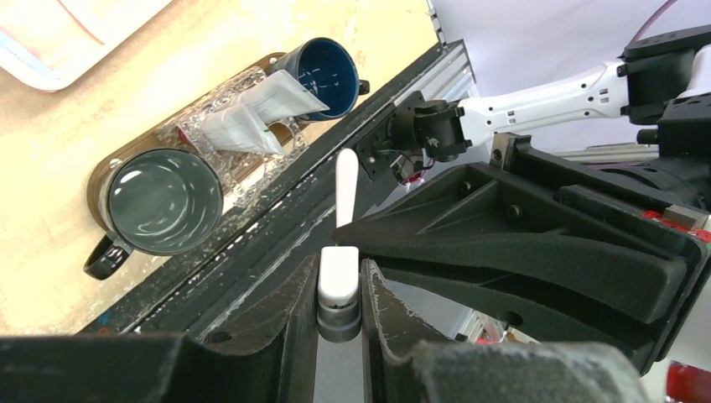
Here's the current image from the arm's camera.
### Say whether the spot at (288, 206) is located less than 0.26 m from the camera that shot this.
no

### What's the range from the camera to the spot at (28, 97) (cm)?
32.1 cm

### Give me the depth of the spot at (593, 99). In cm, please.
43.4 cm

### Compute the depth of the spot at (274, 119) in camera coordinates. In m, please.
0.338 m

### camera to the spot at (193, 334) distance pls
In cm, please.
42.3 cm

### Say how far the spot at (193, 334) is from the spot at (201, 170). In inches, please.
8.5 in

